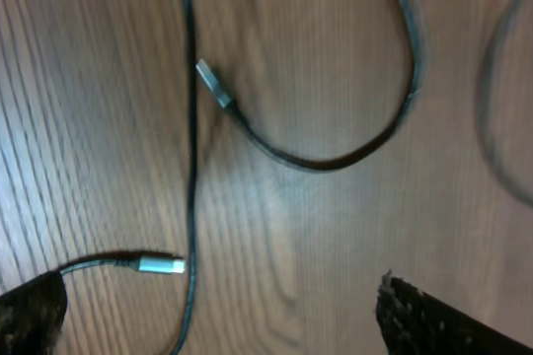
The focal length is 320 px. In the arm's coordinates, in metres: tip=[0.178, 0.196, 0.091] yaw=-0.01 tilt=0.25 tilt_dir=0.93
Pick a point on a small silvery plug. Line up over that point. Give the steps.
Small silvery plug: at (163, 265)
Where the gripper would land: (198, 189)
Error right in the image ≈ -0.022 m
Error up in the image ≈ -0.050 m
Image right, in the arm's axes = (cos(yaw), sin(yaw)) = (cos(-0.01), sin(-0.01)) = (1.000, -0.010)
Image up, in the arm's axes = (-sin(yaw), cos(yaw)) = (0.010, 1.000)
Move = error right × image right + error up × image up = -0.022 × (1.000, -0.010) + (-0.050) × (0.010, 1.000) = (-0.022, -0.050) m
Goal = tip + move = (0.178, 0.196) + (-0.022, -0.050) = (0.156, 0.146) m
Length of the move = √((-0.022)² + (-0.050)²) = 0.055 m
Lined up already (within 0.02 m)? 0.055 ≥ 0.02, so no
